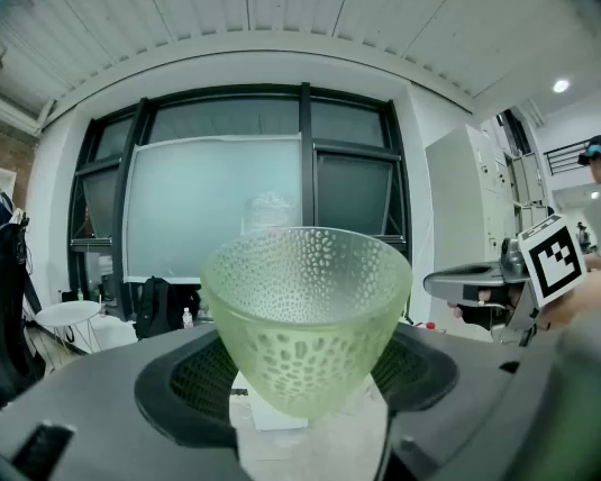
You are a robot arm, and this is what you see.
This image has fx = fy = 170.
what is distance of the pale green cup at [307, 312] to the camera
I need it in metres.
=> 0.10
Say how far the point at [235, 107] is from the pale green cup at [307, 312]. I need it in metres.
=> 1.90
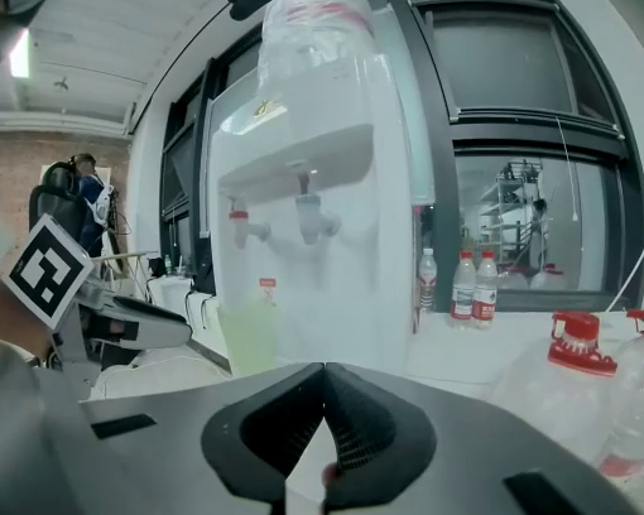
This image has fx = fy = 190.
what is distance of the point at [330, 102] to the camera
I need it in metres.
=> 0.18
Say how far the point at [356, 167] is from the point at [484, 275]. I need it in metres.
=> 0.49
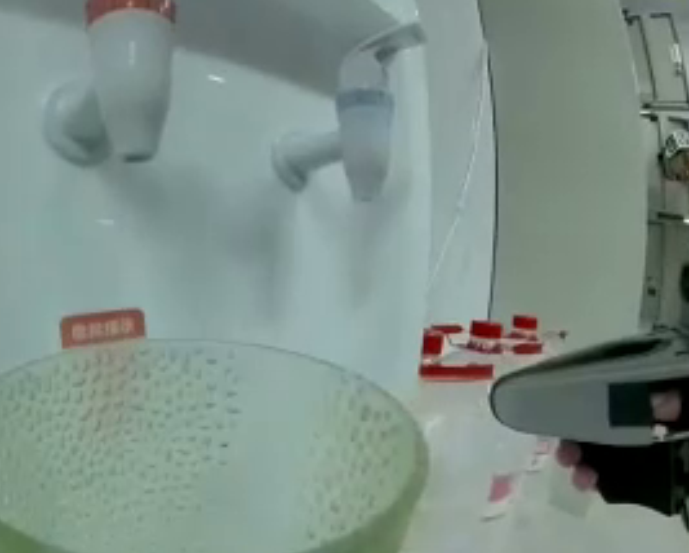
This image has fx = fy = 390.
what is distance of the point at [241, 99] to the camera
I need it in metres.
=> 0.17
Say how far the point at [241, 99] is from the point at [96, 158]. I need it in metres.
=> 0.08
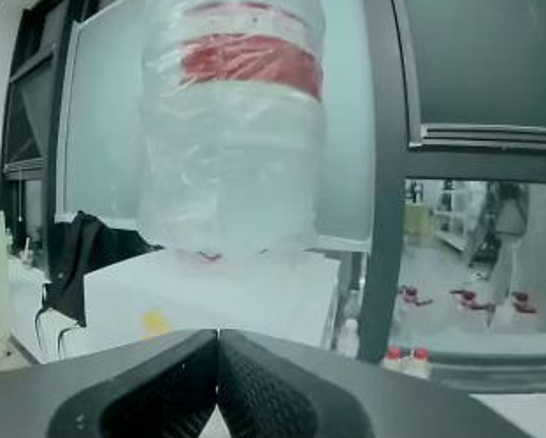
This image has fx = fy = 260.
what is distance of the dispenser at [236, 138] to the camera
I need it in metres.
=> 0.25
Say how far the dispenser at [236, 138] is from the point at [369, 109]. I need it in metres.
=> 0.63
